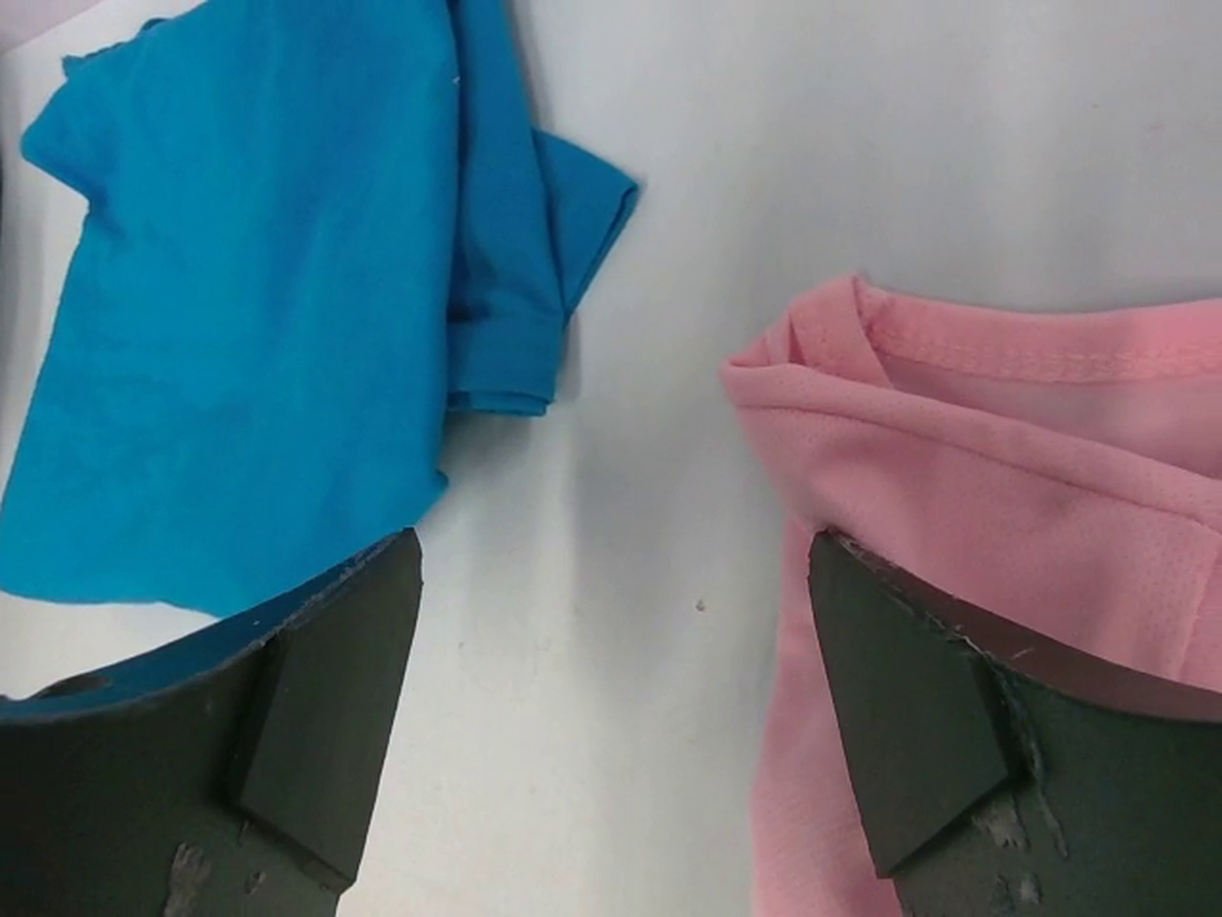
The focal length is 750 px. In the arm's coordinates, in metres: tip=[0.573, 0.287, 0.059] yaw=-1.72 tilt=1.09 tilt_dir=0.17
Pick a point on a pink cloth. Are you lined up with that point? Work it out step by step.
Pink cloth: at (1028, 459)
Spot straight below the gripper: (692, 548)
Error right in the image ≈ 0.074 m
Error up in the image ≈ 0.015 m
Image right, in the arm's axes = (cos(yaw), sin(yaw)) = (cos(-1.72), sin(-1.72)) = (-0.149, -0.989)
Image up, in the arm's axes = (-sin(yaw), cos(yaw)) = (0.989, -0.149)
Move = error right * image right + error up * image up = 0.074 * (-0.149, -0.989) + 0.015 * (0.989, -0.149) = (0.004, -0.075) m
Target = tip + move = (0.573, 0.287) + (0.004, -0.075) = (0.577, 0.212) m
Distance to move = sqrt(0.004^2 + (-0.075)^2) = 0.075 m
Lined up (within 0.02 m)? 0.075 >= 0.02, so no
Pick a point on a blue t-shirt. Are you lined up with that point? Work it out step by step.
Blue t-shirt: at (340, 247)
Spot straight below the gripper: (692, 548)
Error right in the image ≈ -0.084 m
Error up in the image ≈ 0.080 m
Image right, in the arm's axes = (cos(yaw), sin(yaw)) = (cos(-1.72), sin(-1.72)) = (-0.149, -0.989)
Image up, in the arm's axes = (-sin(yaw), cos(yaw)) = (0.989, -0.149)
Move = error right * image right + error up * image up = -0.084 * (-0.149, -0.989) + 0.080 * (0.989, -0.149) = (0.092, 0.071) m
Target = tip + move = (0.573, 0.287) + (0.092, 0.071) = (0.665, 0.358) m
Distance to move = sqrt(0.092^2 + 0.071^2) = 0.116 m
Lined up (within 0.02 m)? 0.116 >= 0.02, so no
